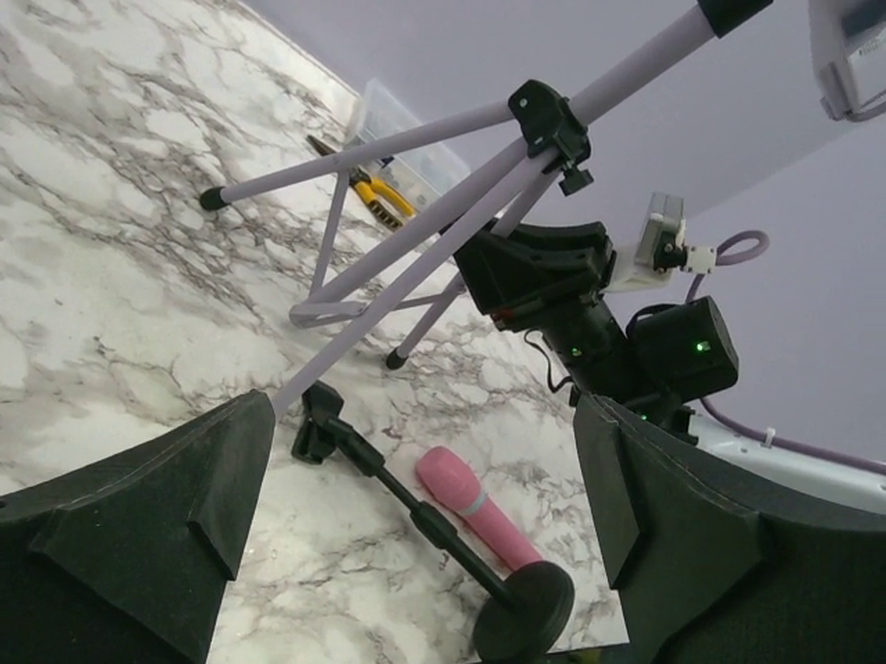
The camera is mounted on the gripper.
What distance along the pointing axis separates the jaws from the microphone? -> 152 mm
how far left-right is the microphone relative to the hand -> Right: 10 mm
